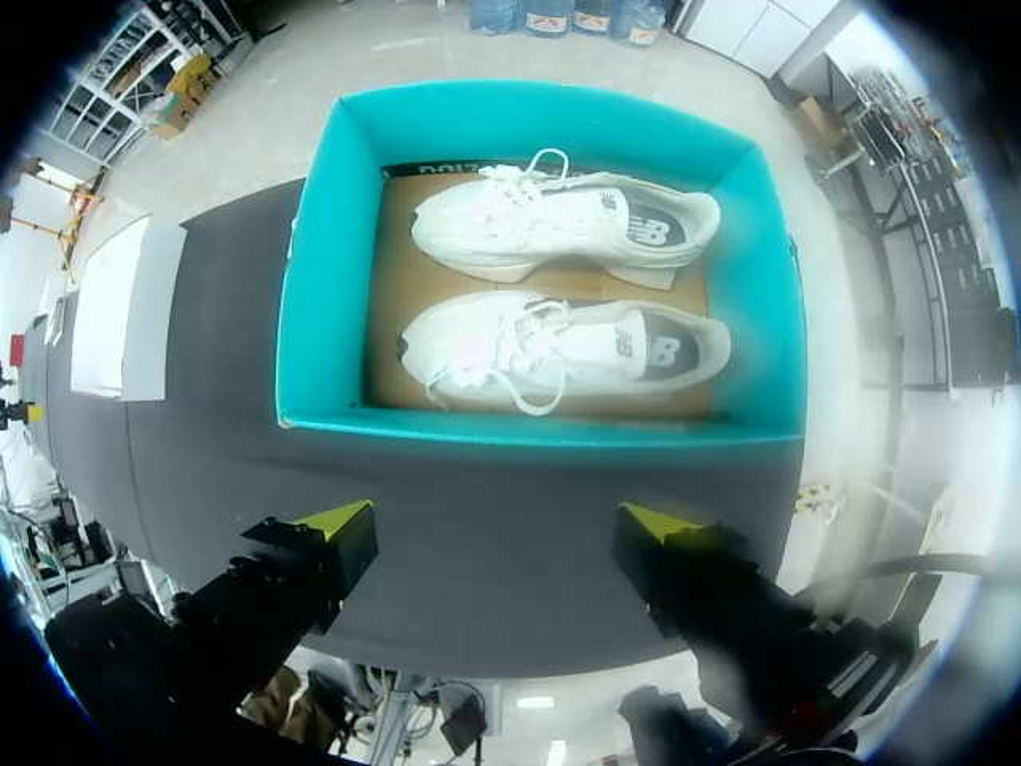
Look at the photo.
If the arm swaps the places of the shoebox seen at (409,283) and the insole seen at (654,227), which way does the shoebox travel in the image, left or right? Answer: right
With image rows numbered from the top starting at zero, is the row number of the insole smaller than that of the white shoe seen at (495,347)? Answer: yes
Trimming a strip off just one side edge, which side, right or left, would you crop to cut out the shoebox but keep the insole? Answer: left
